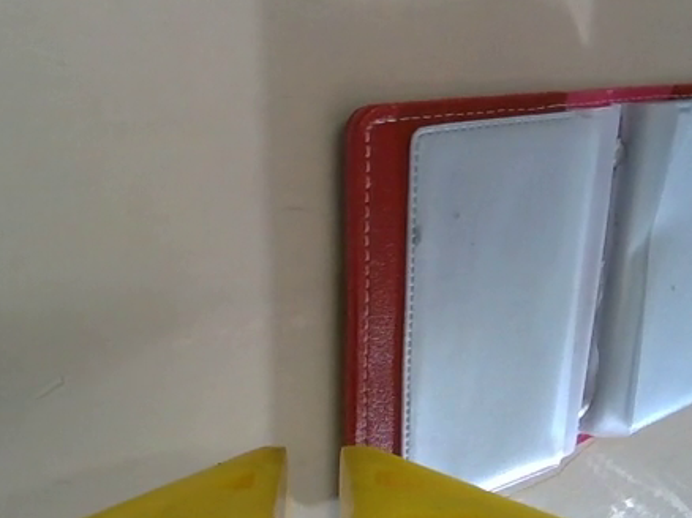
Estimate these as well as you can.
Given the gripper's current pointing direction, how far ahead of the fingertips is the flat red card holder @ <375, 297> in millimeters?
It's 39 millimetres.
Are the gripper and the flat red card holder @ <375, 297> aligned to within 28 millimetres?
yep
